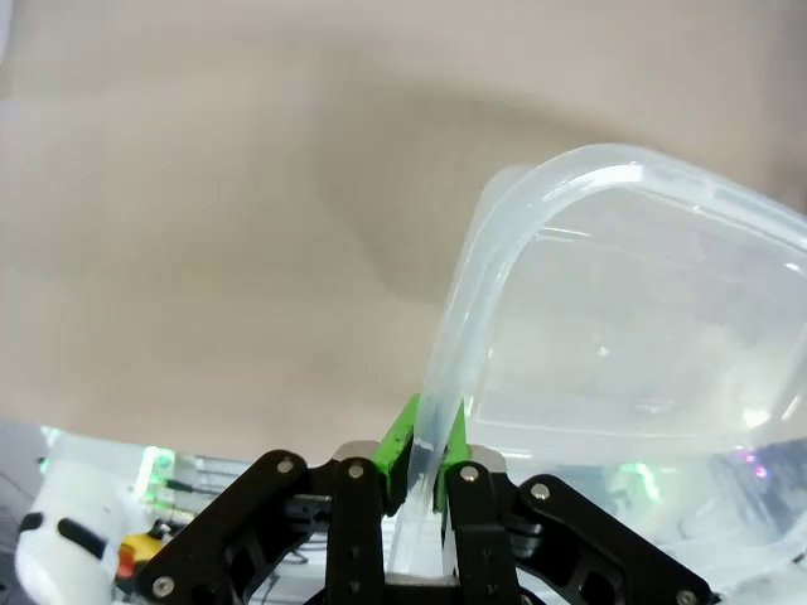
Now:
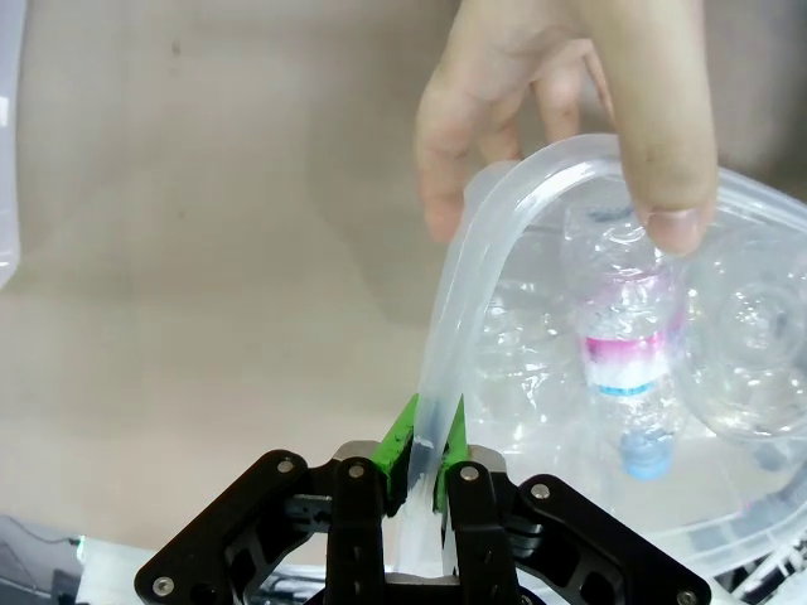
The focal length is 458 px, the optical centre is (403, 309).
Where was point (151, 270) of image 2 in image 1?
[125, 50]
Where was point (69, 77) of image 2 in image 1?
out of view
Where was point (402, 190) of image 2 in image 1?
out of view
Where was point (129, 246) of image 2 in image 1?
[107, 29]
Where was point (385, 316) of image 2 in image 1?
[370, 93]
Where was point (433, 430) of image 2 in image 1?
moved
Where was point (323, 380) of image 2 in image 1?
[298, 173]
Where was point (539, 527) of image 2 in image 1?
on the gripper
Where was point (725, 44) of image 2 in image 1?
out of view
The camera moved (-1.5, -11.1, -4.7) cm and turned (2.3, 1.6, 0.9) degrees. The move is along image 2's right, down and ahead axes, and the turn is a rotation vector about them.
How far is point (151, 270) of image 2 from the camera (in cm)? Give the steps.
In image 1: (125, 50)
Lens distortion: too large to triangulate
Estimated depth ≈ 24.1 cm
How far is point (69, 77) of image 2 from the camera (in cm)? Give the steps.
In image 1: out of view, so can't triangulate
Estimated depth ≈ 18.0 cm
